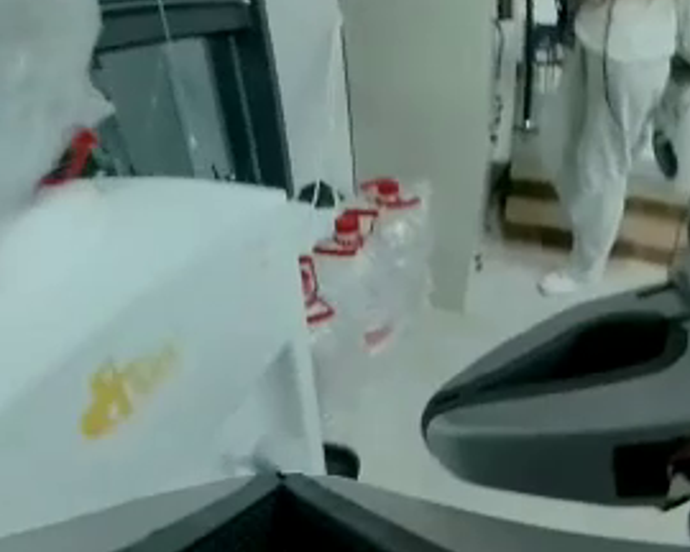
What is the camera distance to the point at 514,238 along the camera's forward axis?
1.916 m

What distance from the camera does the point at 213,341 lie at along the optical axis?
0.621 ft

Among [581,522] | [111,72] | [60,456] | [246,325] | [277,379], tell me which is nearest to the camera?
[60,456]

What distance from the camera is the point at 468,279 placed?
135.3 cm

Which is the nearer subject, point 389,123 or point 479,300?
point 389,123

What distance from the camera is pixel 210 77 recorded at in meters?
1.246

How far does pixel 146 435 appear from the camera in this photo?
0.504 feet

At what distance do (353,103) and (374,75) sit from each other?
0.111m

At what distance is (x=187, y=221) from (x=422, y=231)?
3.486 ft

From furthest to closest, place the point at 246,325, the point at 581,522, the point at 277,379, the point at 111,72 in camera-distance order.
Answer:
1. the point at 111,72
2. the point at 581,522
3. the point at 277,379
4. the point at 246,325

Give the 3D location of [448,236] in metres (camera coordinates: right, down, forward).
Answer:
(0.344, -0.131, 1.288)

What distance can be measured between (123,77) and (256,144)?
573mm

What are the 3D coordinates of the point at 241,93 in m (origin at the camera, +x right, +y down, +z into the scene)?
(-0.345, -0.644, 1.244)

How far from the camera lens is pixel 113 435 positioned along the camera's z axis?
13.6cm

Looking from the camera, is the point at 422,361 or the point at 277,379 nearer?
the point at 277,379

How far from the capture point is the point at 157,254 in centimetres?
16.4

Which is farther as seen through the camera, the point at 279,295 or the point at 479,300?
the point at 479,300

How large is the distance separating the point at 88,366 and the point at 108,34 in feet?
2.905

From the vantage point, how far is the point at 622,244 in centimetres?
175.0

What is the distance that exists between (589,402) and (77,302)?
0.587 feet

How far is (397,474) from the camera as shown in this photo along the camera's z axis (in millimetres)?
895

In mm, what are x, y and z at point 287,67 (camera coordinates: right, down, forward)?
(-172, -690, 1179)

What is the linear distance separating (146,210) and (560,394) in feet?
0.693
